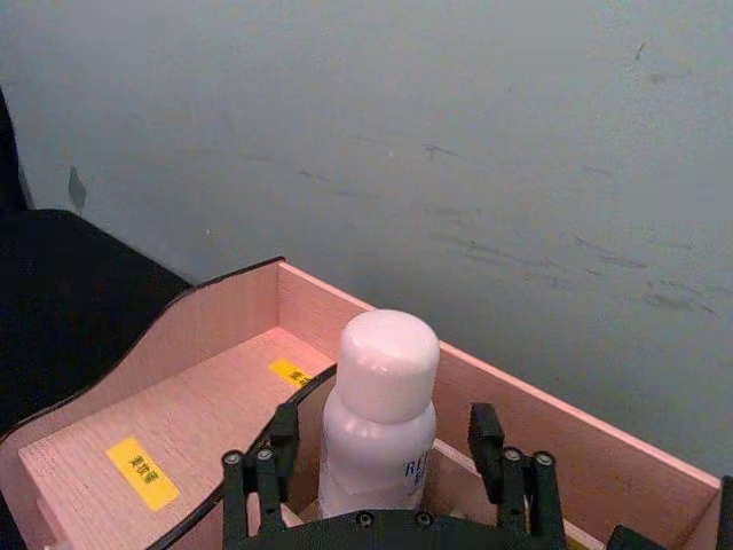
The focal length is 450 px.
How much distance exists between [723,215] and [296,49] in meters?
0.300

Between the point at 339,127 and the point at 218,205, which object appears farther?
the point at 218,205

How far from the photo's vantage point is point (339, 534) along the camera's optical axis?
0.100 meters

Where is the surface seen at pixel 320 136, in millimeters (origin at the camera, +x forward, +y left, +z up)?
(363, 35, 112)

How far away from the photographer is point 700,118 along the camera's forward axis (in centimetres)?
21.4

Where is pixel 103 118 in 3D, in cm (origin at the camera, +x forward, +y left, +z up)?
(57.0, 33.2, 20.0)

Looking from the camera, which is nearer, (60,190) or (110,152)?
(110,152)

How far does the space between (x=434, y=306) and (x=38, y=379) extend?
1.138 feet

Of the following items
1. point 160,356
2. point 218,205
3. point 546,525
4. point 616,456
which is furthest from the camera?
point 218,205

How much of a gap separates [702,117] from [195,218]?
1.536 ft

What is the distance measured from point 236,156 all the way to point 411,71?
0.690ft

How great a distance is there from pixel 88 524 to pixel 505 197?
0.279 metres

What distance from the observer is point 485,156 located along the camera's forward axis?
11.22 inches

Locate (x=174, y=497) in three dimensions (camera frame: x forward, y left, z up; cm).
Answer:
(21.1, 8.9, -10.5)

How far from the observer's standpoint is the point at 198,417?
0.257 metres

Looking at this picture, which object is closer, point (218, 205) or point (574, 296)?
point (574, 296)

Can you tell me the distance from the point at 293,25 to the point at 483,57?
158 millimetres

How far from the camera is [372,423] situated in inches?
6.07

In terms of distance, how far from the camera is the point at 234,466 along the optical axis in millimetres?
133

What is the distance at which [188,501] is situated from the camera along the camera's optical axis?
21.0 centimetres

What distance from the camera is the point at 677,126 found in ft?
0.722

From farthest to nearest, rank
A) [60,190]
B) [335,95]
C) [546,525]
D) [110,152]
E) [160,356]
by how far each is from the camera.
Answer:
[60,190] → [110,152] → [335,95] → [160,356] → [546,525]

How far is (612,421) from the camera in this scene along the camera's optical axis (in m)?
0.294
